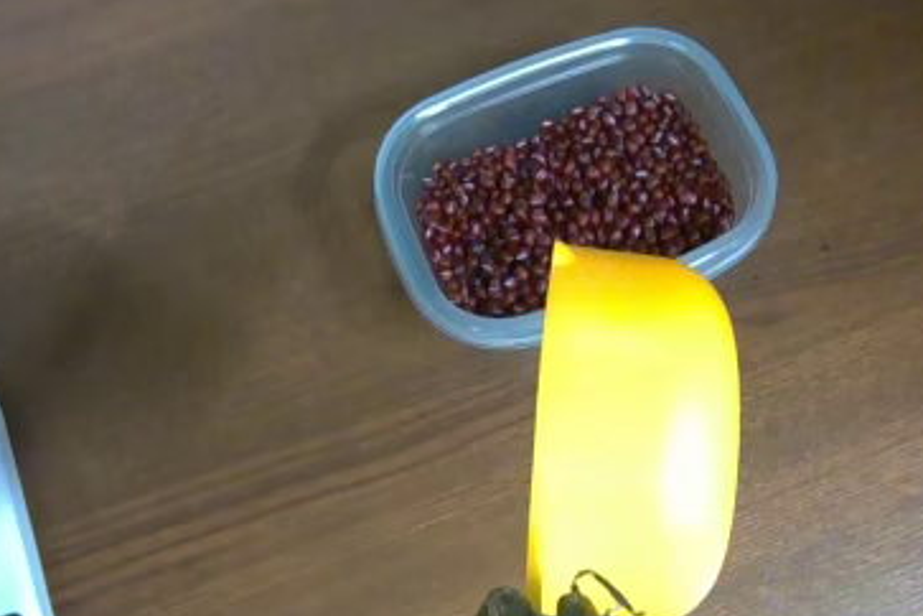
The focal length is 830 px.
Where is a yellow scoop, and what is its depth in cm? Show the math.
Location: (636, 449)
Endpoints: (626, 598), (649, 257)
Apparent size = sqrt((649 - 626)**2 + (598 - 257)**2) = 342 px
Actual size ~ 4.5 cm
Distance = focal length * actual size / apparent size = 830 * 4.5 / 342 = 10.9 cm
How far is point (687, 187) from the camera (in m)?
0.372
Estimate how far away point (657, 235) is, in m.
0.367
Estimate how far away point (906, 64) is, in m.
0.447
